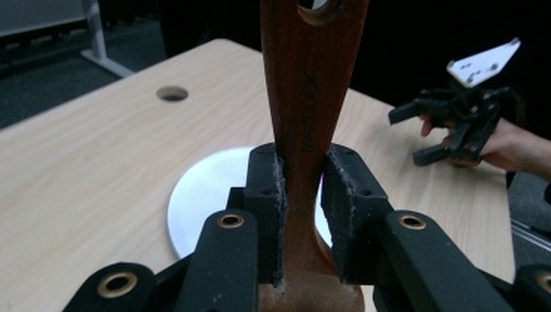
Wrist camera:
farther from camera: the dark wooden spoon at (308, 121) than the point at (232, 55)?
no

